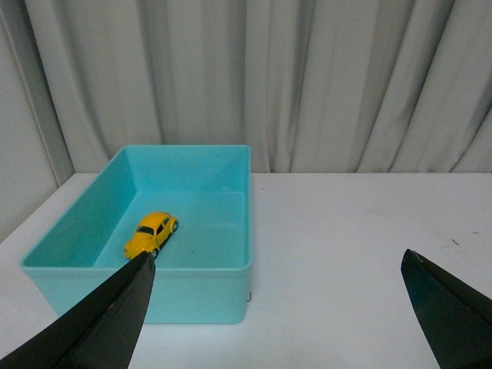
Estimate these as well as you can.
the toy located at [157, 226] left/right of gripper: left
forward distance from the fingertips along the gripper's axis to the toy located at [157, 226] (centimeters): 28.6
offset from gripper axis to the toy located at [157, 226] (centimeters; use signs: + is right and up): -13.7, -20.3
